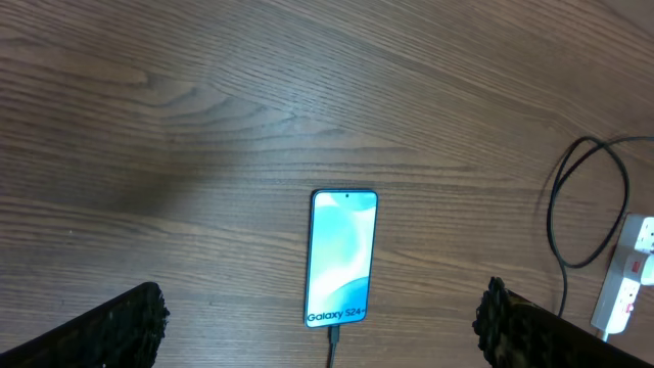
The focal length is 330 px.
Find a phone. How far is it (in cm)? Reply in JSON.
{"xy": [343, 209], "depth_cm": 35.7}
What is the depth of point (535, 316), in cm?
7.5
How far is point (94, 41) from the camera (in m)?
0.26
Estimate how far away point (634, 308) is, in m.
0.62
